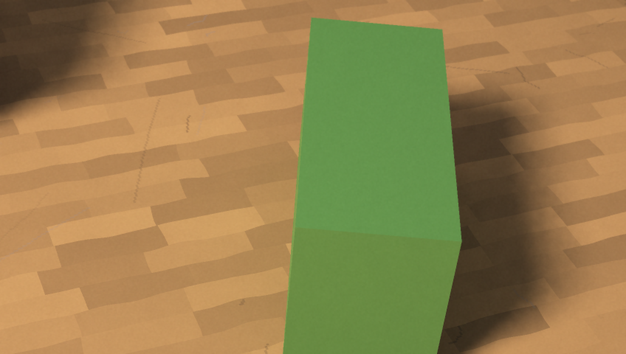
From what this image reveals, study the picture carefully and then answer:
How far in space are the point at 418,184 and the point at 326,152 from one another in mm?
27

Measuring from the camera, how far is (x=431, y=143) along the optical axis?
1.048ft

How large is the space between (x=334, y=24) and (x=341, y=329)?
10.4 cm

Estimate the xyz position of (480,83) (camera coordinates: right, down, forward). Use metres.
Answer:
(0.064, -0.036, 0.440)

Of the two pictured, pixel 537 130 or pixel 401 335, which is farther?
pixel 537 130

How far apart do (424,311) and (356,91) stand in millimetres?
71

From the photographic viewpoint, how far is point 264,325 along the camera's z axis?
33.4 centimetres

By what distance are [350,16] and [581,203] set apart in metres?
0.134

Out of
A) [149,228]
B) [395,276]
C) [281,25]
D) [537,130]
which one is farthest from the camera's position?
[281,25]

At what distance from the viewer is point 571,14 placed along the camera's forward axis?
487 mm

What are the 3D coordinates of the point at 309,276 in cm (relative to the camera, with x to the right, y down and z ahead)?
(-0.1, 2.6, 29.9)

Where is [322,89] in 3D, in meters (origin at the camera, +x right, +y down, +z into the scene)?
(0.003, -0.026, 0.336)

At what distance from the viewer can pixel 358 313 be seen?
1.006ft

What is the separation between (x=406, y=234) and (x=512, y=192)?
11.1 cm

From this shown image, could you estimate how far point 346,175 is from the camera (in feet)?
1.003

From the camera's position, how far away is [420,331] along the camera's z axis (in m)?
0.310

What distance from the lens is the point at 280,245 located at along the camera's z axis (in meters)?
0.361

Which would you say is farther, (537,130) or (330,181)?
(537,130)

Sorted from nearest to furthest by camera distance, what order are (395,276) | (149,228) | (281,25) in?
(395,276)
(149,228)
(281,25)

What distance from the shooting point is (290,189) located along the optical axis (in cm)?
38.2

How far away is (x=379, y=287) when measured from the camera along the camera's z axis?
0.300m

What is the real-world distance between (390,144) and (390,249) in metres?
0.038

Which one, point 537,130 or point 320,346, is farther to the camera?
point 537,130
